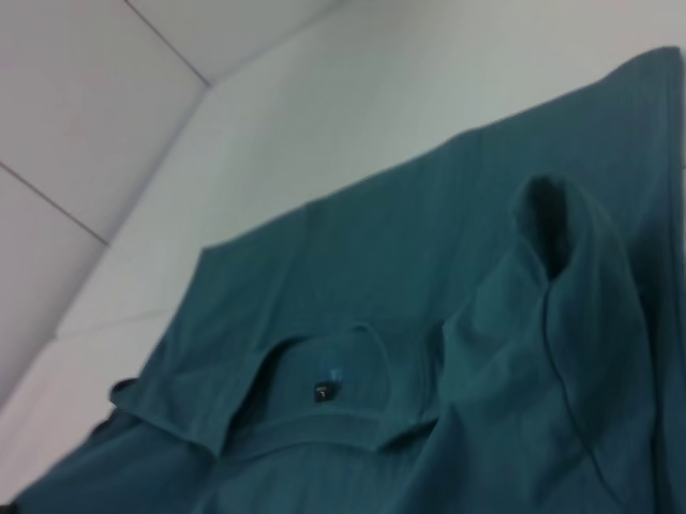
In this picture, how far from the camera is the shirt at pixel (429,320) in cm?
=> 44.6
How far does the camera sit from pixel (381,432) in cm?
=> 40.0
Given pixel (429,26) and pixel (75,31), return the one farther from the camera.
=> pixel (75,31)
